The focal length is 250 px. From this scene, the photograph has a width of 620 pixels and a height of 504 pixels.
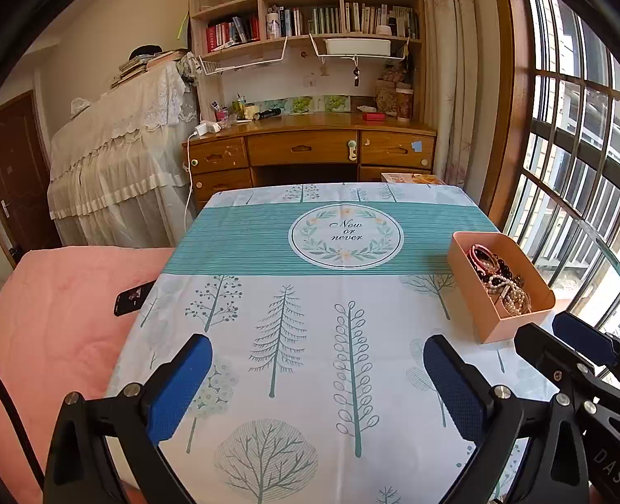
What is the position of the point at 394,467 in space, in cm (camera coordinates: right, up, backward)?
(7.6, -19.3, -15.6)

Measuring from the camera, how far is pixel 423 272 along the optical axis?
13.84 inches

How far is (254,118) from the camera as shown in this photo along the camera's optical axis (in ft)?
4.21

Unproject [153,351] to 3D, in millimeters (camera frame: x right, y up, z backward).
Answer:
(-211, -130, -271)

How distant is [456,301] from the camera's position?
0.989 feet

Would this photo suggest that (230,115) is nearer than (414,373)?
No

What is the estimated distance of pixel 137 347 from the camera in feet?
0.90

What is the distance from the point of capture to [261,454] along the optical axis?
0.18 m

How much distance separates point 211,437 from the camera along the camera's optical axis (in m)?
0.19

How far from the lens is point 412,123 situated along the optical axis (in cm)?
102.3

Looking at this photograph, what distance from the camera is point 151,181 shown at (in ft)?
3.50

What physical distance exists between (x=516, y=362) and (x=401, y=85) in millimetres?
1433

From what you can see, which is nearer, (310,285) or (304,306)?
(304,306)

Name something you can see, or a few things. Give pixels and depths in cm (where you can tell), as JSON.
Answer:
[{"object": "black phone", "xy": [132, 297], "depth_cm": 53.6}, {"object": "pink bed", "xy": [50, 316]}, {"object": "wooden desk", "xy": [308, 148], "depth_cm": 103.2}, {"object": "teal band", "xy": [243, 242]}]

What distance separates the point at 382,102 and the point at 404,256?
1197 millimetres

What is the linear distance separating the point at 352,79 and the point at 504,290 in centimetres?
144.6

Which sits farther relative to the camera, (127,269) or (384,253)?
(127,269)

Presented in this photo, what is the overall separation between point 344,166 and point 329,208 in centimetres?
64.6
